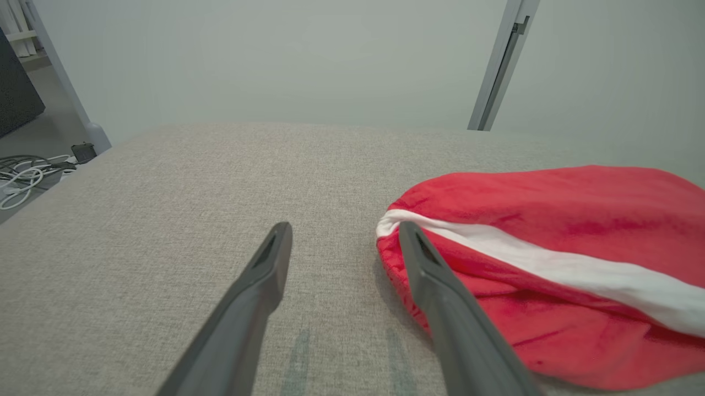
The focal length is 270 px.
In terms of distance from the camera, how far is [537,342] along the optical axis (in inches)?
4.93

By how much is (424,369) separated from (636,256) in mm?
134

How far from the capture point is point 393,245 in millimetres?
151

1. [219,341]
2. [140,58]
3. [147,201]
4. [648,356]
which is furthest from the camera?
[140,58]

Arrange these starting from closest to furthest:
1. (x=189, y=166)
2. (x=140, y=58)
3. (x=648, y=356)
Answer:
(x=648, y=356)
(x=189, y=166)
(x=140, y=58)

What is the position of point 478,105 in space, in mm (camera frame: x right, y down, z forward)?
(309, -253, 661)

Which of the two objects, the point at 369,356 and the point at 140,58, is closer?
the point at 369,356

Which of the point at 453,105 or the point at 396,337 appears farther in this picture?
the point at 453,105

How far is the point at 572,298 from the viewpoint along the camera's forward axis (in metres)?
0.14

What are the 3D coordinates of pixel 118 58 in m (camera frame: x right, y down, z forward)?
(-0.519, -0.330, 0.571)

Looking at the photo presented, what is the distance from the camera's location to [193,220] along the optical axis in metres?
0.21

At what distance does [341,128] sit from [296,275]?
26.1 centimetres

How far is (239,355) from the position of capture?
6.1 cm

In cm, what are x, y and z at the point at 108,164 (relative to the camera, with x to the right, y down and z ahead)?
(-27.6, -4.8, 29.5)

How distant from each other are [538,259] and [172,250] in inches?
9.24

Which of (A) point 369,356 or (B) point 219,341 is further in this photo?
(A) point 369,356

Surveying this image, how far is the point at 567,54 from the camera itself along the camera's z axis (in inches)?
23.00

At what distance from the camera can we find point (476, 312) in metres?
0.07

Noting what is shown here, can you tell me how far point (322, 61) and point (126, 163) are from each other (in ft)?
1.46

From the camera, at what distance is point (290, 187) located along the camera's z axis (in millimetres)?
249

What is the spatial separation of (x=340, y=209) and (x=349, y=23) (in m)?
0.50

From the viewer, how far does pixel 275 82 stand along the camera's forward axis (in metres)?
0.61

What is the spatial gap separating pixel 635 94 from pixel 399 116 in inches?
22.91
